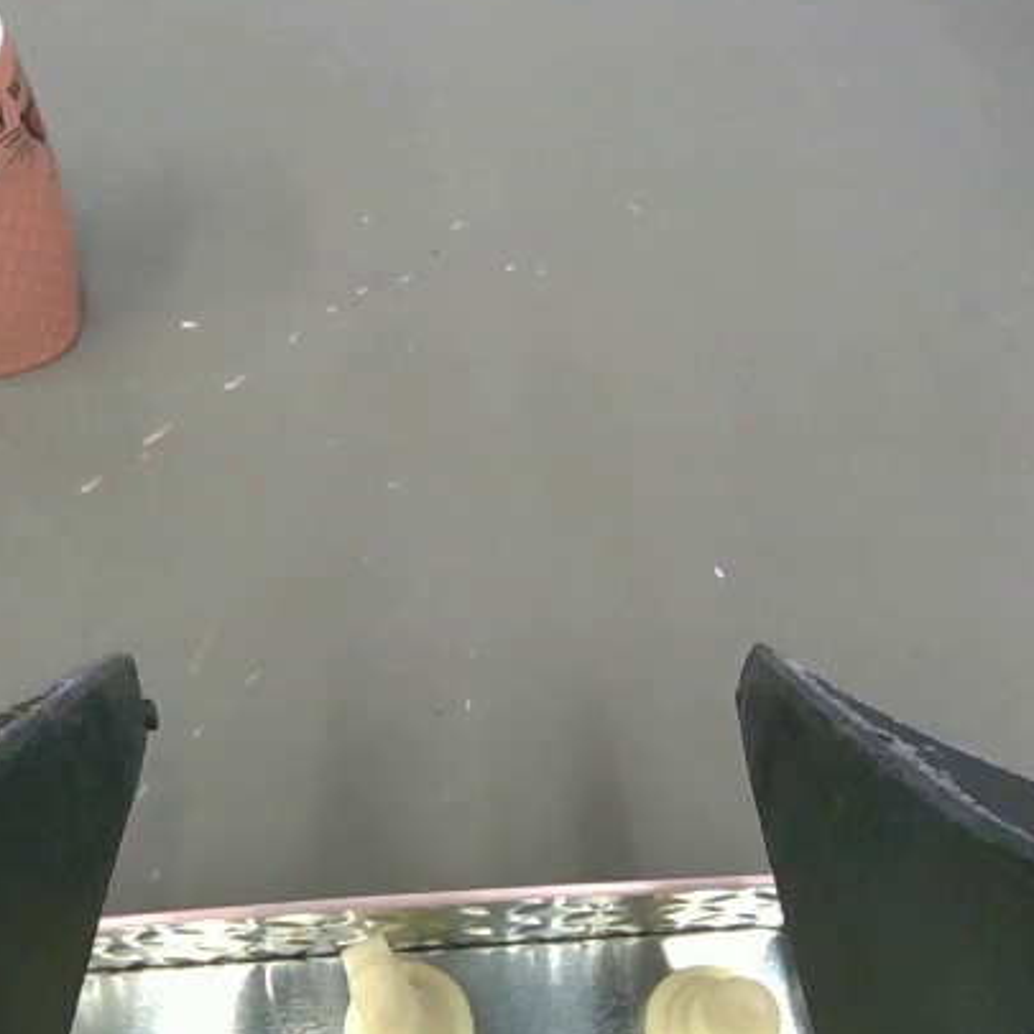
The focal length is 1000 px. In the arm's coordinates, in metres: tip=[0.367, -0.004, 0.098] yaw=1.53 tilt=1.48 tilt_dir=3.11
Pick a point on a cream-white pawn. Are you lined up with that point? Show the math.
Cream-white pawn: pixel (711, 1019)
Where the gripper would land if it went straight down: (464, 855)
Gap right in the picture ≈ 0.043 m
Gap up in the picture ≈ -0.039 m
Picture right, in the arm's axes = (cos(yaw), sin(yaw)) = (cos(1.53), sin(1.53)) = (0.041, 0.999)
Picture up, in the arm's axes = (-sin(yaw), cos(yaw)) = (-0.999, 0.041)
Move = gap right × picture right + gap up × picture up = 0.043 × (0.041, 0.999) + (-0.039) × (-0.999, 0.041) = (0.041, 0.041) m
New position = tip + move = (0.367, -0.004) + (0.041, 0.041) = (0.408, 0.037) m
Length of the move = √(0.041² + 0.041²) = 0.058 m
Lined up (within 0.02 m)? 0.058 ≥ 0.02, so no
